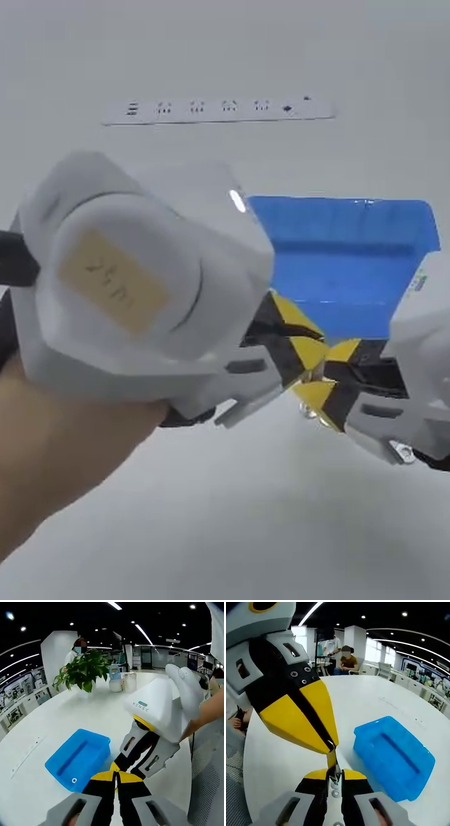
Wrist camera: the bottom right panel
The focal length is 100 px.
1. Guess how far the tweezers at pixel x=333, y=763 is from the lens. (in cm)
Its depth is about 7.7 centimeters.
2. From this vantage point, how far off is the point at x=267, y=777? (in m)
Looks like 0.122 meters.
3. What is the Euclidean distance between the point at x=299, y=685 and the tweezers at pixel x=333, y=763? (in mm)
I'd say 68 millimeters.
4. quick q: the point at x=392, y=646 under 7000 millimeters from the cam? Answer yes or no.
yes
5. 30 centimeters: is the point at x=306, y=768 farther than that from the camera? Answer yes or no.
no
